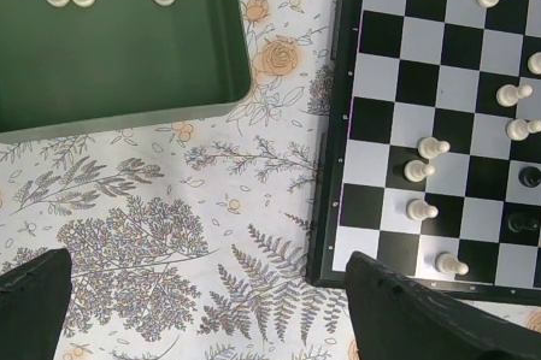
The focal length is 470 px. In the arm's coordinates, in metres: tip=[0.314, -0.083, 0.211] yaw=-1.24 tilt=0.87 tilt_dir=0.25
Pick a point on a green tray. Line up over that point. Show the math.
Green tray: at (34, 69)
Where the gripper would land: (181, 226)
Gap right in the picture ≈ -0.107 m
Gap up in the picture ≈ 0.112 m
Picture right, in the arm's axes = (cos(yaw), sin(yaw)) = (cos(-1.24), sin(-1.24)) = (0.325, -0.946)
Picture up, in the arm's axes = (-sin(yaw), cos(yaw)) = (0.946, 0.325)
Move = gap right × picture right + gap up × picture up = -0.107 × (0.325, -0.946) + 0.112 × (0.946, 0.325) = (0.071, 0.138) m
New position = tip + move = (0.314, -0.083) + (0.071, 0.138) = (0.385, 0.055) m
Distance to move = √(0.071² + 0.138²) = 0.155 m
Lined up before moving (within 0.02 m)? 0.155 ≥ 0.02, so no
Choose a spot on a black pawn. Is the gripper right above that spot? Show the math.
Black pawn: at (531, 177)
Where the gripper would land: (181, 226)
Gap right in the picture ≈ 0.263 m
Gap up in the picture ≈ 0.041 m
Picture right, in the arm's axes = (cos(yaw), sin(yaw)) = (cos(-1.24), sin(-1.24)) = (0.325, -0.946)
Picture up, in the arm's axes = (-sin(yaw), cos(yaw)) = (0.946, 0.325)
Move = gap right × picture right + gap up × picture up = 0.263 × (0.325, -0.946) + 0.041 × (0.946, 0.325) = (0.124, -0.235) m
New position = tip + move = (0.314, -0.083) + (0.124, -0.235) = (0.438, -0.318) m
Distance to move = √(0.124² + (-0.235)²) = 0.266 m
Lined up (within 0.02 m)? 0.266 ≥ 0.02, so no
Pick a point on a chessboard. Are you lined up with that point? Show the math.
Chessboard: at (424, 57)
Where the gripper would land: (181, 226)
Gap right in the picture ≈ 0.177 m
Gap up in the picture ≈ 0.127 m
Picture right, in the arm's axes = (cos(yaw), sin(yaw)) = (cos(-1.24), sin(-1.24)) = (0.325, -0.946)
Picture up, in the arm's axes = (-sin(yaw), cos(yaw)) = (0.946, 0.325)
Move = gap right × picture right + gap up × picture up = 0.177 × (0.325, -0.946) + 0.127 × (0.946, 0.325) = (0.178, -0.126) m
New position = tip + move = (0.314, -0.083) + (0.178, -0.126) = (0.492, -0.209) m
Distance to move = √(0.178² + (-0.126)²) = 0.218 m
Lined up (within 0.02 m)? 0.218 ≥ 0.02, so no
